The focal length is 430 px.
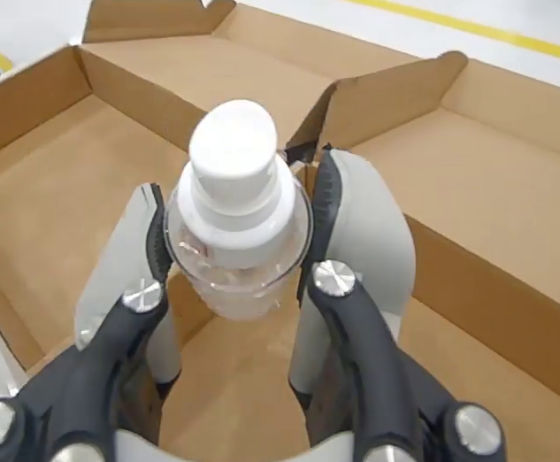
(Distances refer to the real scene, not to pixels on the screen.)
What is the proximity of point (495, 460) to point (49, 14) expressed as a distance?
254.8 cm

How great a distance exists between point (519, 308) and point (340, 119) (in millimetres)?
159

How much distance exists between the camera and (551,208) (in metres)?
0.29

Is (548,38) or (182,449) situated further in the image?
(548,38)

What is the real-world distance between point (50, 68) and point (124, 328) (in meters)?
0.45

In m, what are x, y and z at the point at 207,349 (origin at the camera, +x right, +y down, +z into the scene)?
(-0.050, 0.079, 0.288)

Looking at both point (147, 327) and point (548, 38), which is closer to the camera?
point (147, 327)

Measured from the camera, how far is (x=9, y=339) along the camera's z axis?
242 mm

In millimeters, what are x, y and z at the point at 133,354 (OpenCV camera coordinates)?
(-28, 23, 81)

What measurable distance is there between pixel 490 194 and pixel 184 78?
0.28 m

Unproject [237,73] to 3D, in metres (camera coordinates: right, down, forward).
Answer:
(-0.046, -0.162, 0.422)

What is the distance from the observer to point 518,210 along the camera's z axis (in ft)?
0.91

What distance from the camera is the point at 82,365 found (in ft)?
0.25

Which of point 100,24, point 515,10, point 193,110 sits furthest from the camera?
point 515,10

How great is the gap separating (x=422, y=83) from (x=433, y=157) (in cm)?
9.1

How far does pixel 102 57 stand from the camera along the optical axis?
408 millimetres

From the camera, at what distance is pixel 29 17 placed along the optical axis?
78.59 inches

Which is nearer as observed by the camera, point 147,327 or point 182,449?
point 147,327

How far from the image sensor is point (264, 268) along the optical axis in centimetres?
10.6

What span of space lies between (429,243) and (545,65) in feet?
4.73

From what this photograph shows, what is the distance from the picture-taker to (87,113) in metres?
0.45

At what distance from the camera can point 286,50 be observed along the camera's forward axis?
504 millimetres

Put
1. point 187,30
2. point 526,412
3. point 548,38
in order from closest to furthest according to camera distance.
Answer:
point 526,412 < point 187,30 < point 548,38
